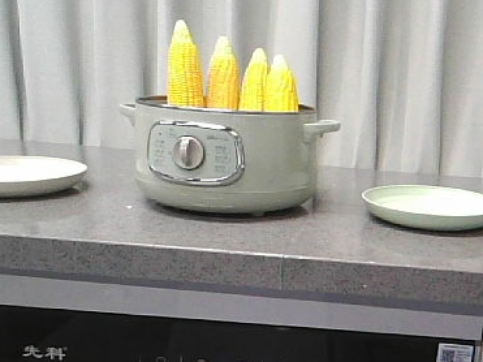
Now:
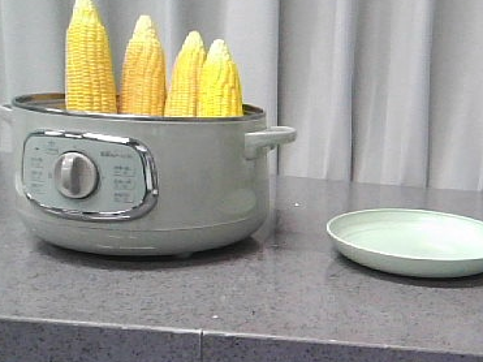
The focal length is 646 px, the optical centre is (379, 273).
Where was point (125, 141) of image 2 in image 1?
[222, 128]
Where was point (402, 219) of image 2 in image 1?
[419, 193]
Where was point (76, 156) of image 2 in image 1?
[189, 139]
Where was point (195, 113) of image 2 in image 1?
[264, 110]
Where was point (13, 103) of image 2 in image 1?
[137, 102]
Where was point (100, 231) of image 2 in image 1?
[201, 193]
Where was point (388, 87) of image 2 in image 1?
[407, 93]
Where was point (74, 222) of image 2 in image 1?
[183, 186]
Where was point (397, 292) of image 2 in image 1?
[416, 238]
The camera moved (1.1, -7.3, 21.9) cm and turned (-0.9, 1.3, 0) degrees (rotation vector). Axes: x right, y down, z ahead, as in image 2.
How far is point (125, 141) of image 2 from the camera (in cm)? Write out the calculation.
Match in image 1: (222, 128)
Lens distortion: small
With the camera's turn undone = (222, 128) rotated by (0.9, -1.3, 0) degrees = (206, 116)
Parallax in x = 206 - 125 = 81 px
Pixels from centre = 206 - 379 = -173 px
Depth = (focal length * move right - pixels from centre * move ahead) / parallax = (646 * 1.1 - (-173) * 21.9) / 81 = (710.6 - (-3788.7)) / 81 = 4499.3 / 81 = 55.5 cm
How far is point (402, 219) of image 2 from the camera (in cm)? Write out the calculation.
Match in image 1: (419, 193)
Lens distortion: small
With the camera's turn undone = (419, 193) rotated by (0.9, -1.3, 0) degrees = (404, 183)
Parallax in y = 183 - 219 = -36 px
Pixels from centre = 183 - 273 = -90 px
Depth = (focal length * move down - pixels from centre * move ahead) / parallax = (646 * (-7.3) - (-90) * 21.9) / (-36) = (-4715.8 - (-1971)) / (-36) = -2744.8 / (-36) = 76.2 cm
